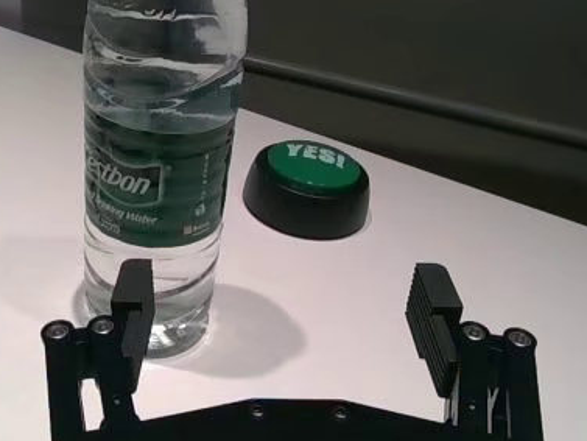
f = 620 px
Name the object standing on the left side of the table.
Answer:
a plastic water bottle
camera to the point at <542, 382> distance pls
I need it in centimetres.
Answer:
Approx. 34.1 centimetres
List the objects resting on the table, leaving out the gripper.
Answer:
water bottle, green and black YES! button
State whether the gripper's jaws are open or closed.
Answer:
open
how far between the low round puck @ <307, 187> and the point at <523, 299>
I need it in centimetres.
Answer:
Approx. 15.3 centimetres
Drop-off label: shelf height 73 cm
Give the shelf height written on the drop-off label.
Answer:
73 cm
